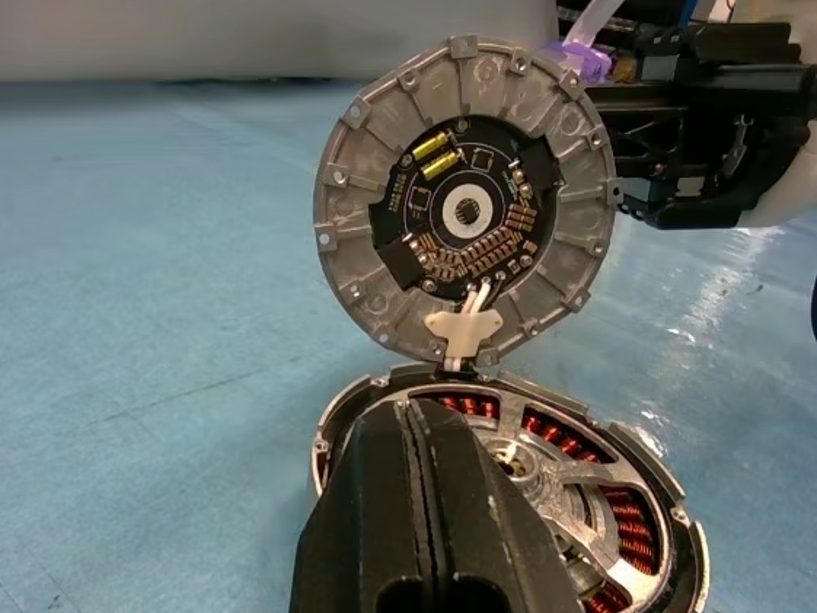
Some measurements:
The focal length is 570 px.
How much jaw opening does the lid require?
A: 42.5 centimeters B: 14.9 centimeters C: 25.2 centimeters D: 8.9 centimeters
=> D: 8.9 centimeters
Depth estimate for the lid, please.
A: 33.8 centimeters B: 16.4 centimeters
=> B: 16.4 centimeters
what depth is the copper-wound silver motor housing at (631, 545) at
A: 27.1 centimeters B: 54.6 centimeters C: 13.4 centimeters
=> C: 13.4 centimeters
